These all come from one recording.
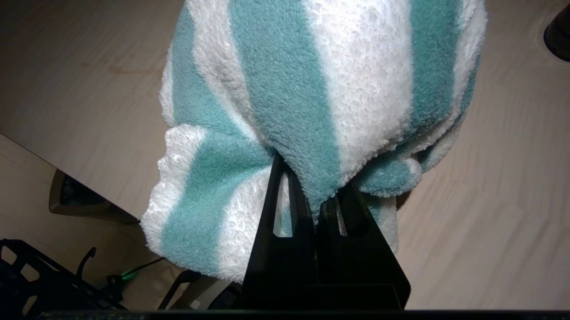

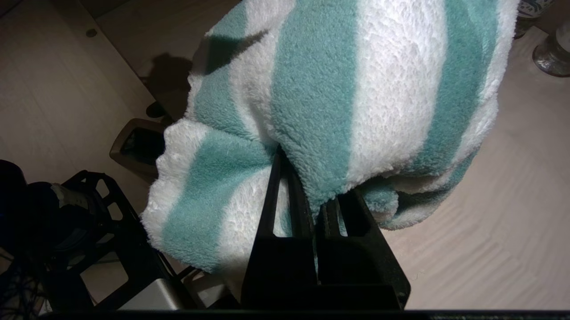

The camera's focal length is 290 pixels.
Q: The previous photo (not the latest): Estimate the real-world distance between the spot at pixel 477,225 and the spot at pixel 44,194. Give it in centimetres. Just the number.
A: 160.0
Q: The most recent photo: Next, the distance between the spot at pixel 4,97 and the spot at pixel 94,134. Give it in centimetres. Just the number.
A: 59.1
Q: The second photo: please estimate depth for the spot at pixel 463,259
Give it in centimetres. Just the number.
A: 31.6
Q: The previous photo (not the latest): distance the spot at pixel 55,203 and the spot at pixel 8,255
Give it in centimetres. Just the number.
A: 57.3
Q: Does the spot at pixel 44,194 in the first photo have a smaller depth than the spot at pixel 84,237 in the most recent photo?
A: nope
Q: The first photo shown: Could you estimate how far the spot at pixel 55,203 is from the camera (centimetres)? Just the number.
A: 89.5
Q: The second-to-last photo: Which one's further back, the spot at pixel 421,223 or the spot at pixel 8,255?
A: spot at pixel 8,255
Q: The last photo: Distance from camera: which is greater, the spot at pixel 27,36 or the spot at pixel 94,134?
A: spot at pixel 27,36
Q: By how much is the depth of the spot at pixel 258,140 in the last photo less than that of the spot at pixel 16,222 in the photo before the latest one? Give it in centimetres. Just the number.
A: 112.9
